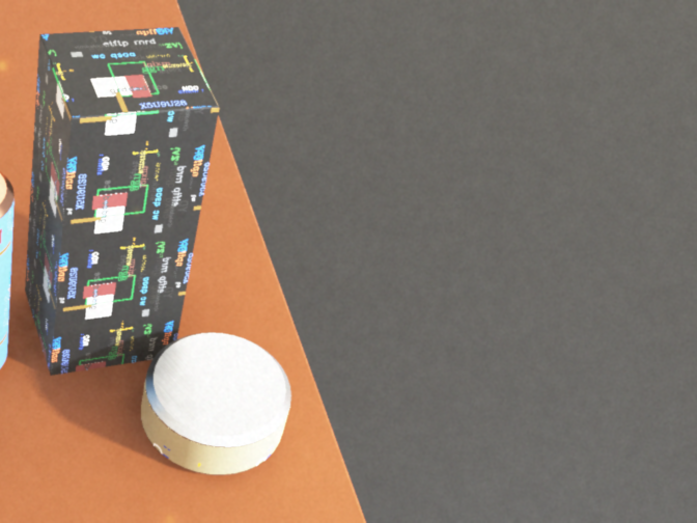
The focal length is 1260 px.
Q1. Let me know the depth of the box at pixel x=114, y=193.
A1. ~0.66 metres

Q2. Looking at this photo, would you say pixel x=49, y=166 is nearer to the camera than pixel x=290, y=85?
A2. Yes

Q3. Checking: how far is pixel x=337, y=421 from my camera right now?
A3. ~1.69 metres

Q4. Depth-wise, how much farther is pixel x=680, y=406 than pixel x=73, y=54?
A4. ~1.20 metres

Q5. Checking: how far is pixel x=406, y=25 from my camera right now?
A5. ~2.43 metres

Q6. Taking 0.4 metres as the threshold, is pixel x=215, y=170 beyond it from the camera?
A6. Yes

